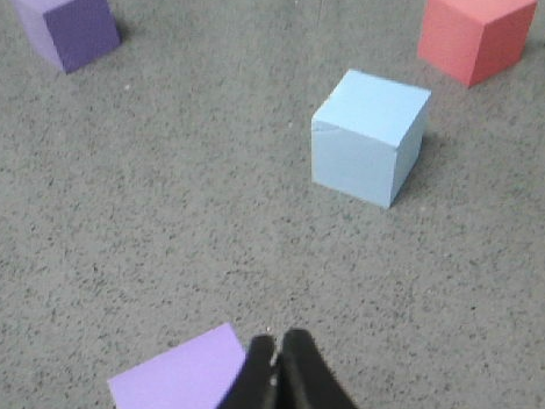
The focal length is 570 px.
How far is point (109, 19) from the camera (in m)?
0.512
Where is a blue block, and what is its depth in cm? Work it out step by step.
Pixel: (370, 123)
Edges: (350, 194), (381, 78)
Size in the image = √((381 − 350)² + (194 − 78)²) = 120 px
Physical size ≈ 8.1 cm
Depth = focal length × physical size / size in the image = 570 × 8.1 / 120 = 38.5 cm
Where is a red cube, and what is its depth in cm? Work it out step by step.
Pixel: (478, 15)
Edges: (425, 13), (523, 44)
Size in the image = √((523 − 425)² + (44 − 13)²) = 103 px
Physical size ≈ 8.5 cm
Depth = focal length × physical size / size in the image = 570 × 8.5 / 103 = 47.0 cm
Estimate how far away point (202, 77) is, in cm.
50.0
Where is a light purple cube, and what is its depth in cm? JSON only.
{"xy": [63, 9], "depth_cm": 47.6}
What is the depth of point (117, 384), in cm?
25.9
